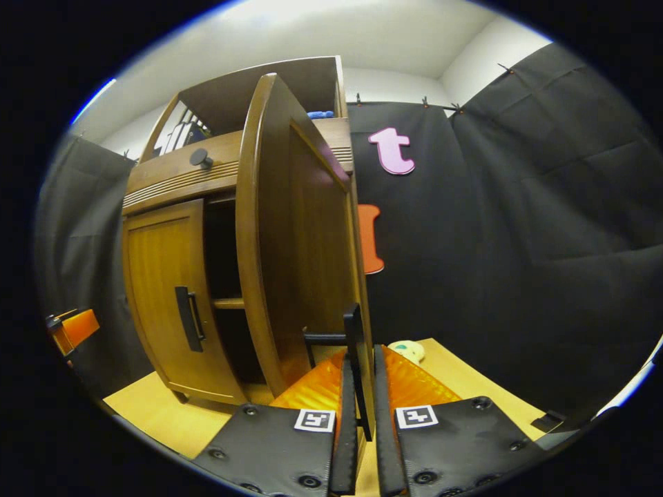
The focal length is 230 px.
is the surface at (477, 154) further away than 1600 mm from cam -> no
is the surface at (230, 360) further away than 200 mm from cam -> yes
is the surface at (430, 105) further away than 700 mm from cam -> yes
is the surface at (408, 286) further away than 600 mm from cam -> yes
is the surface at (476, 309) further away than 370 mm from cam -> yes
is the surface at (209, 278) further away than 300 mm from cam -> yes
